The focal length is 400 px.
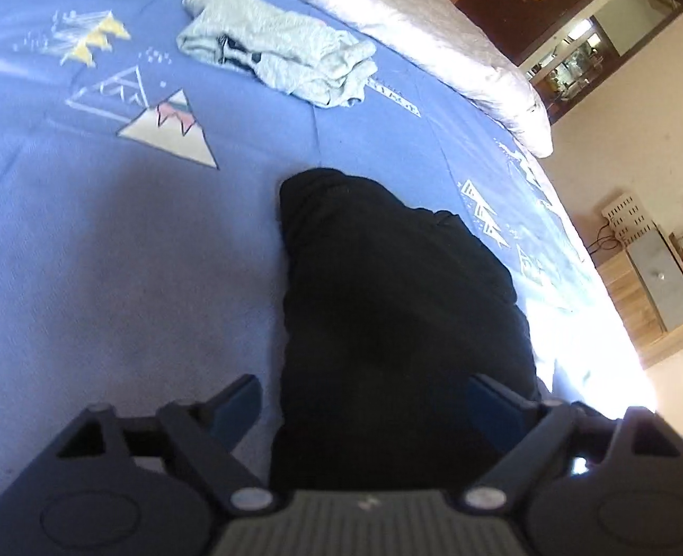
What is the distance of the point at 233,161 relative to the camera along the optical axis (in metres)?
0.325

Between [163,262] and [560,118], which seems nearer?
[163,262]

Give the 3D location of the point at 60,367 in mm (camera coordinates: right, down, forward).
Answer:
(-130, 39, 149)

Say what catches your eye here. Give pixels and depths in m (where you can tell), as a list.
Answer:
- blue bedspread [67, 269]: 0.178 m
- pale quilt [411, 5]
- wooden cabinet [650, 296]: 1.179 m
- crumpled grey-green garment [273, 49]: 0.407 m

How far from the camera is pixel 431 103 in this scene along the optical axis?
0.712 m

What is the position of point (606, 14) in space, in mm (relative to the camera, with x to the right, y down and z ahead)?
(1769, -1847, 1859)

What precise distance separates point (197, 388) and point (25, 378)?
3.71 inches

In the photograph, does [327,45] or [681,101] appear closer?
[327,45]

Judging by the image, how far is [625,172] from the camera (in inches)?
65.89

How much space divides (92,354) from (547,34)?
2904 millimetres

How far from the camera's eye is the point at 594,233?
5.812 feet

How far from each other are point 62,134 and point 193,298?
15.4 centimetres

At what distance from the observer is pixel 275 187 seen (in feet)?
1.106

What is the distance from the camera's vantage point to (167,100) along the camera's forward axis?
0.320m

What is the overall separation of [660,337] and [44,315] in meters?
1.638

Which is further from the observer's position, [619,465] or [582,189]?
[582,189]

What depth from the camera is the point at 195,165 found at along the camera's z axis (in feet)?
0.981

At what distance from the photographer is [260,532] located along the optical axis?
0.051 meters
